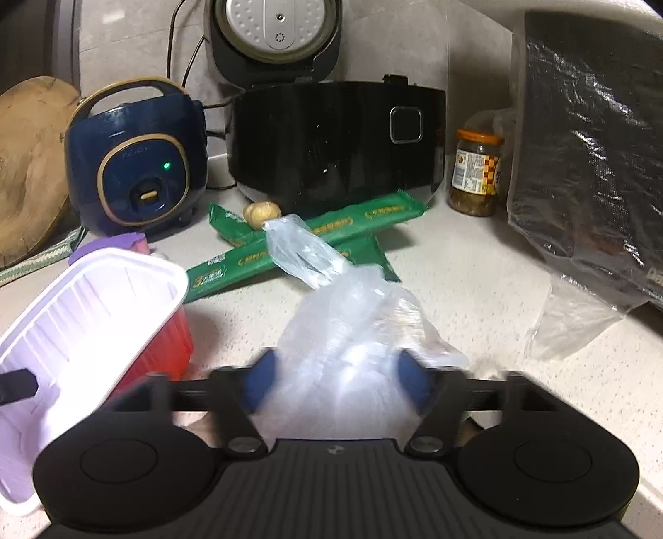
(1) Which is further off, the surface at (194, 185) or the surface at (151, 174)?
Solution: The surface at (194, 185)
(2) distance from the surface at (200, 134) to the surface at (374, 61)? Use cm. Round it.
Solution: 39 centimeters
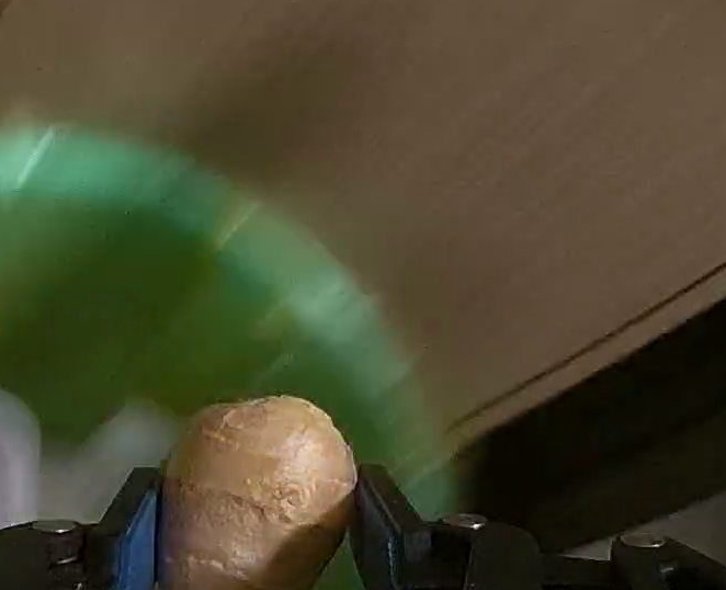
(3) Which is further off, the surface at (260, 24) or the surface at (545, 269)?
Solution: The surface at (545, 269)
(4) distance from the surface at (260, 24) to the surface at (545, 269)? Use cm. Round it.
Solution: 17 centimeters
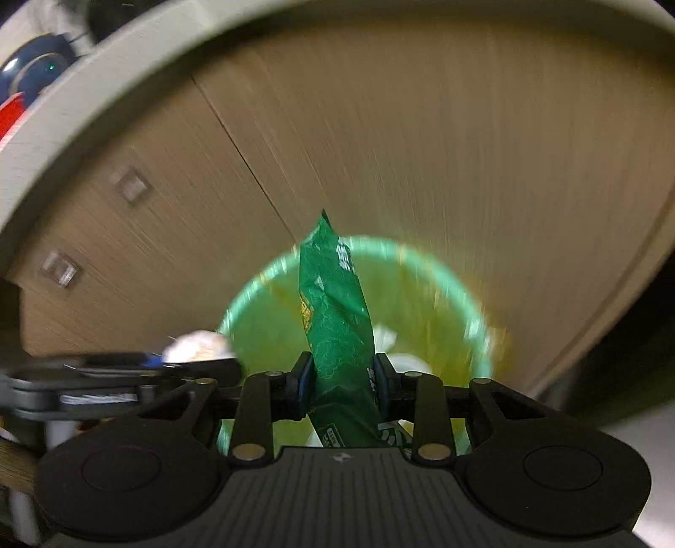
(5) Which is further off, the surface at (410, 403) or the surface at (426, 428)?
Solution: The surface at (410, 403)
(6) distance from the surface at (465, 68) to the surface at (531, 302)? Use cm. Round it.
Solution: 24 centimeters
